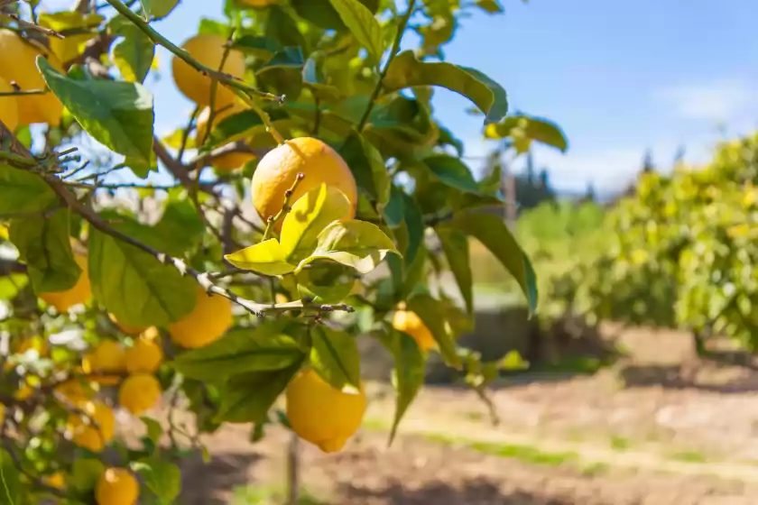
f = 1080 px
Input: What's the camera's distance to the glossy green leaf seen at (242,353)? (in cm) Roughly is fine.
Output: 83
Input: What's the camera's distance to the spot at pixel (479,208)? (in cm) Roughly is fine.
Output: 91
Input: What's the camera's distance to the fruit on branch seen at (289,169)? (in cm) Roughly is fine.
Output: 69
Input: What's the camera's distance to the spot at pixel (148,353)? (in cm) Roughly is fine.
Output: 118
Input: What's the camera's distance to the spot at pixel (231,373)? (in cm) Roughly is fine.
Output: 83
Input: What's the camera's distance to the spot at pixel (183,226)? (in cm) Roughly is fine.
Output: 94
Input: Between the fruit on branch seen at (289,169) and the glossy green leaf seen at (242,353), how far is it? (in cm) Roughly is fine.
Output: 20
Input: What's the 3D distance the spot at pixel (231,373) to the spot at pixel (479,208)? (in cm) Roughly is fine.
Output: 25
